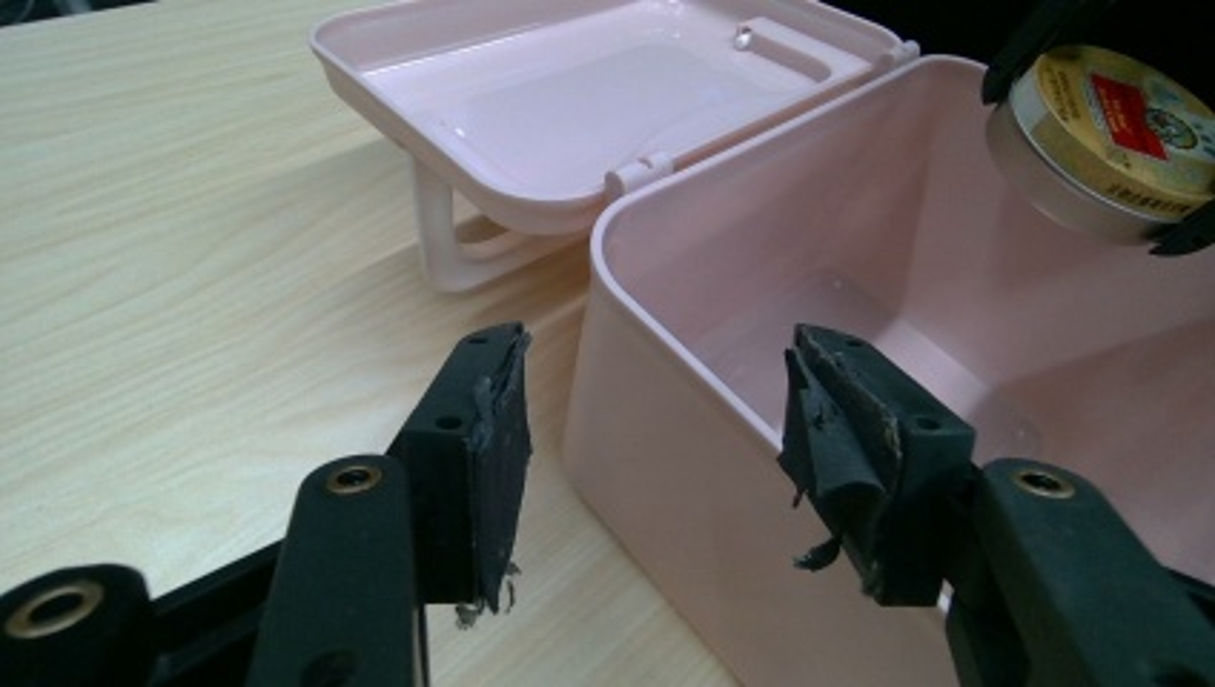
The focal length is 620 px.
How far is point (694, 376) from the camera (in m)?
0.143
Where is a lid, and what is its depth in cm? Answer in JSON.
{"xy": [554, 101], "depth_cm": 26.5}
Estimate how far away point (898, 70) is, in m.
0.246
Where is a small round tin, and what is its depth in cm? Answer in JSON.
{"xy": [1098, 130], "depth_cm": 18.5}
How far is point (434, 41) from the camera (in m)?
0.274
